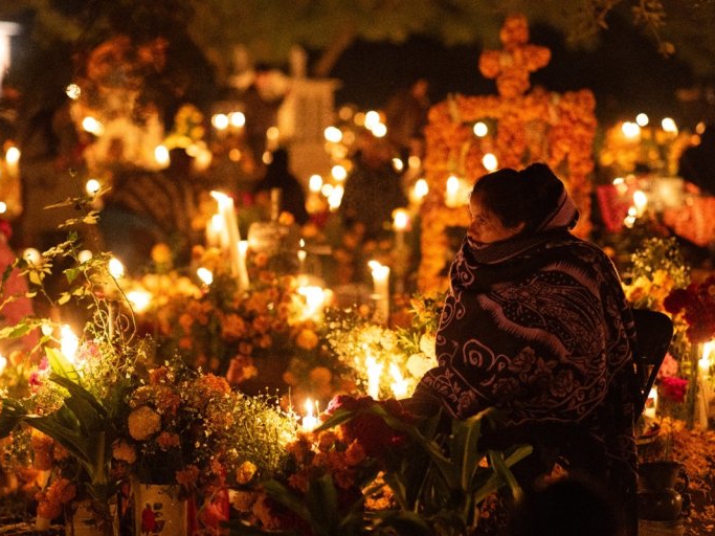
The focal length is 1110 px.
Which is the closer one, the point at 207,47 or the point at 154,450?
the point at 154,450

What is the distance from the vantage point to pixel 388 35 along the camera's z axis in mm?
20423

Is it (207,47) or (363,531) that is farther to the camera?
(207,47)

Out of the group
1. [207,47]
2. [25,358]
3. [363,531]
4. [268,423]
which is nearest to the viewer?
[363,531]

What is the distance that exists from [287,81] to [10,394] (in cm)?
1291

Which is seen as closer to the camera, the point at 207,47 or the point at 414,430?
the point at 414,430

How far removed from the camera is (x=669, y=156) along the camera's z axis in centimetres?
1332

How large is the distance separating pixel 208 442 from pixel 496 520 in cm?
123

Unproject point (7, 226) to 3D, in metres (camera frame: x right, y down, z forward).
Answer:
(-2.42, -0.29, 7.65)

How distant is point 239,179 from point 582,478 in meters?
9.61

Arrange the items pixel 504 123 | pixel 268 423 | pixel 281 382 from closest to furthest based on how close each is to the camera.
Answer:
pixel 268 423 < pixel 281 382 < pixel 504 123

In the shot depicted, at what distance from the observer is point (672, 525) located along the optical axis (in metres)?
4.94

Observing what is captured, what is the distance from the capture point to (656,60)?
19664 mm

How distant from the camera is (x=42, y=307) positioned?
310 inches

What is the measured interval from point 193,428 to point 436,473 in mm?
1156

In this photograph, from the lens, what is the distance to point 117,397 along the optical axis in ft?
14.8

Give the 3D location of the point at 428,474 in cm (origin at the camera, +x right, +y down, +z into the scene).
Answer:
(25, 74, 393)

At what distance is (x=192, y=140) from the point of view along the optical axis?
14.5 metres

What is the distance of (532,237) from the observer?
13.7 ft

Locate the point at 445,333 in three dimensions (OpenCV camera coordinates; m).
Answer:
(0.34, 0.26, 4.31)

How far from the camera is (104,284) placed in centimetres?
479

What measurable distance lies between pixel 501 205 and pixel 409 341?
1.71m

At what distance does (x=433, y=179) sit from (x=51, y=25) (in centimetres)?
782
